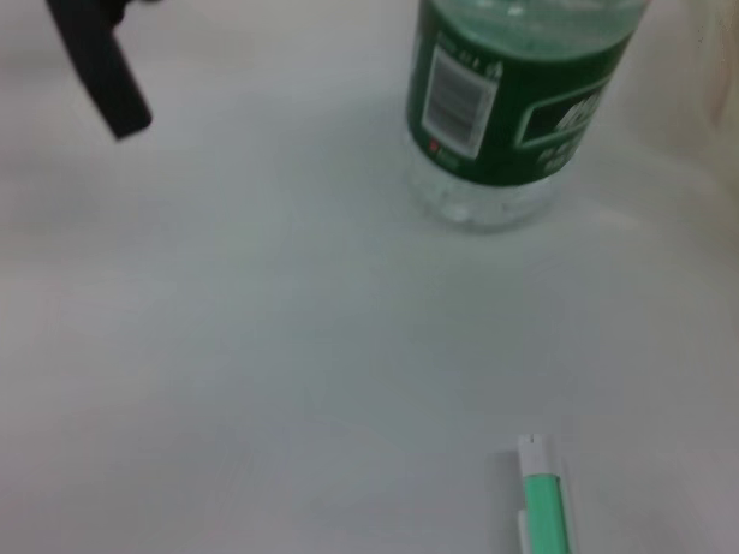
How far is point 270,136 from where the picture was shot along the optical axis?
0.27 metres

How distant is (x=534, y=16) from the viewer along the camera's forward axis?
0.581 feet

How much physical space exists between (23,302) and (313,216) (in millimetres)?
97

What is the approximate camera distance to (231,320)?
9.28 inches

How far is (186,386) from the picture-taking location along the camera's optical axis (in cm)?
22.5

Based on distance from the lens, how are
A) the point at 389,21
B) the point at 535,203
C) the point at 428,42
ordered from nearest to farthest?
1. the point at 428,42
2. the point at 535,203
3. the point at 389,21

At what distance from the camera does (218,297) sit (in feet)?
0.79

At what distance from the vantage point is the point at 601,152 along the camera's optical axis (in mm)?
274

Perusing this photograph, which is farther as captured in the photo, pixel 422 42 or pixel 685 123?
pixel 685 123

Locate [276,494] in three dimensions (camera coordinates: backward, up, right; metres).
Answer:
(-0.211, -0.063, -0.027)

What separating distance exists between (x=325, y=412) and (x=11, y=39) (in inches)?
7.67

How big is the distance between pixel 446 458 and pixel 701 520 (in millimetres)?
76

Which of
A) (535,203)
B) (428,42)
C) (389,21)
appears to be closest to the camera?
(428,42)

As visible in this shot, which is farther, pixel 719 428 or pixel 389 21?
pixel 389 21

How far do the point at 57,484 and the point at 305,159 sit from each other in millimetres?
134

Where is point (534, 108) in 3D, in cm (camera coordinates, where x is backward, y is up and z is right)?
(-20.2, 4.7, 4.6)

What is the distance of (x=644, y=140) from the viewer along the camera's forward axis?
0.911 ft

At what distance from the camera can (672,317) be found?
0.24 metres

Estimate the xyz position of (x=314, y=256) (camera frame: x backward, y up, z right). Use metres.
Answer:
(-0.248, 0.007, -0.019)

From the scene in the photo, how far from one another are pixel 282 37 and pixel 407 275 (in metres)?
0.12

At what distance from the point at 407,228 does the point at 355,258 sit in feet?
0.07

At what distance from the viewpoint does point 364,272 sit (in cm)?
24.6

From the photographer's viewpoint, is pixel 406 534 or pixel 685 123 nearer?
pixel 406 534
